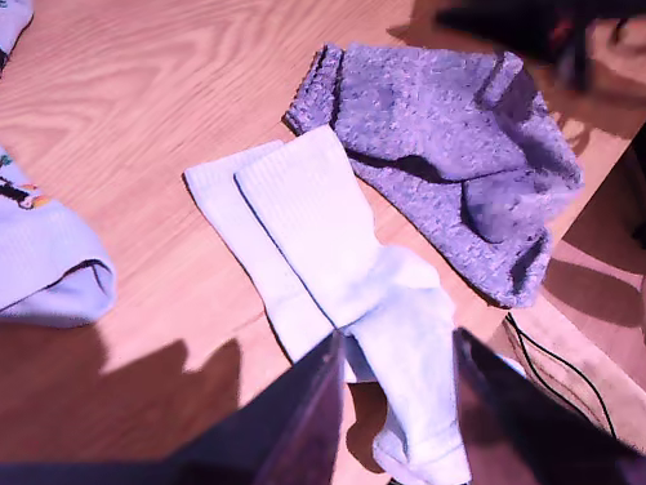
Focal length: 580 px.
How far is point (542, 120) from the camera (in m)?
0.381
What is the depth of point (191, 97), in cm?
38.2
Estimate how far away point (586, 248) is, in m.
1.666
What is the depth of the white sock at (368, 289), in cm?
32.4
